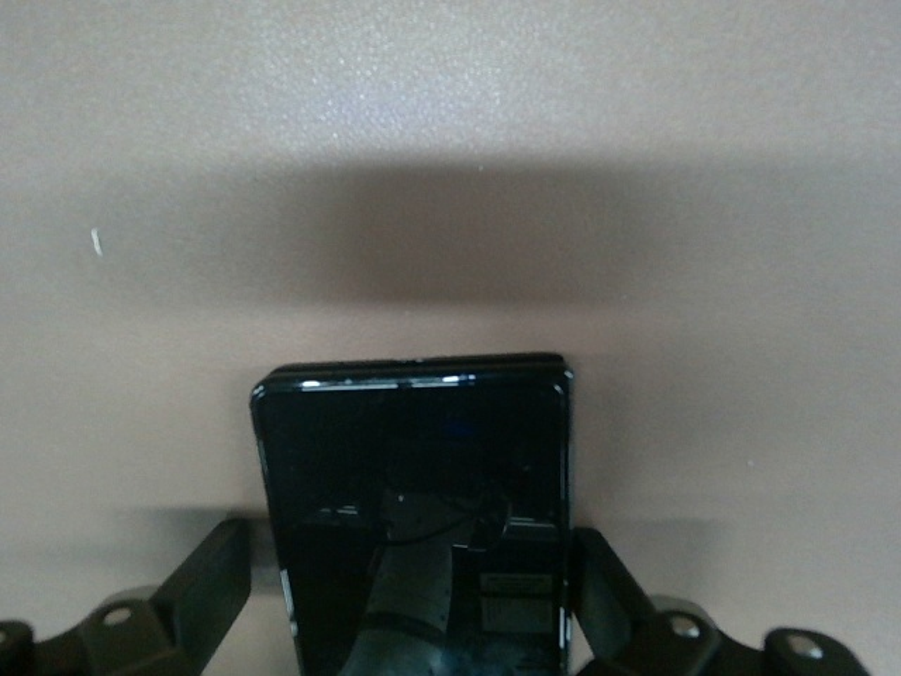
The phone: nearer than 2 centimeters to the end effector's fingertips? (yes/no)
No.
